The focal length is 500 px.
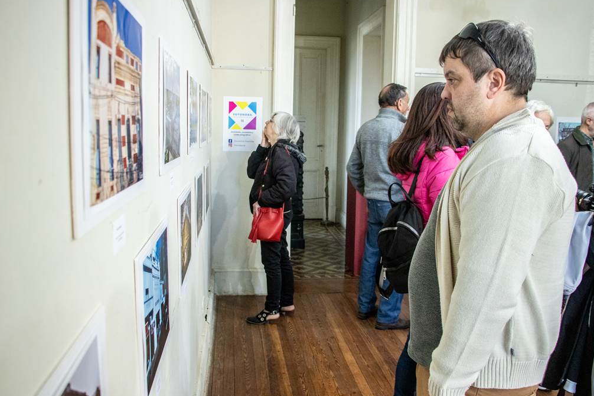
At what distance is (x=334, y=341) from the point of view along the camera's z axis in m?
3.73

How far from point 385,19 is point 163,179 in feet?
15.4

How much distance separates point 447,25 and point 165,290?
4.28 meters

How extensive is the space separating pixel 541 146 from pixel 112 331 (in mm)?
984

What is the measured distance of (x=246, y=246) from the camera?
4.76m

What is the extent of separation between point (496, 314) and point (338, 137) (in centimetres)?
717

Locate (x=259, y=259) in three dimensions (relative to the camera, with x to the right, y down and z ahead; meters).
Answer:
(-0.36, 0.59, 4.80)

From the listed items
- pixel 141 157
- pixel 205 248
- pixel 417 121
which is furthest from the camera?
pixel 205 248

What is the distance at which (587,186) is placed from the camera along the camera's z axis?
4372 millimetres

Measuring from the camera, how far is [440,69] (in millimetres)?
4820

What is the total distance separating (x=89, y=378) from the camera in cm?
69

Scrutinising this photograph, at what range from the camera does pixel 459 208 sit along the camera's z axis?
124cm

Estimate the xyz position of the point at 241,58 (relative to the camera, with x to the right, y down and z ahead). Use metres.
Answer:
(-0.51, -1.27, 4.53)

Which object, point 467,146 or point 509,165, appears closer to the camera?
point 509,165

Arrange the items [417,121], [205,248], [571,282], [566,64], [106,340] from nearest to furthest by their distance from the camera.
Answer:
[106,340]
[571,282]
[417,121]
[205,248]
[566,64]

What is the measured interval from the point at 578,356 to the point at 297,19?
6.79 m

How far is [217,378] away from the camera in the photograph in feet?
10.4

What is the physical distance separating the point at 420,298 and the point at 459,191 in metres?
0.42

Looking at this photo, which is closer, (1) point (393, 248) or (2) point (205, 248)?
(1) point (393, 248)

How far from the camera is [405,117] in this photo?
3.85 metres

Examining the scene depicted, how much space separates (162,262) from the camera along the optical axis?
4.52ft

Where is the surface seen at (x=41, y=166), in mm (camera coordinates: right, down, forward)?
(-264, -32, 515)

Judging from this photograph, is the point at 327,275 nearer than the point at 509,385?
No
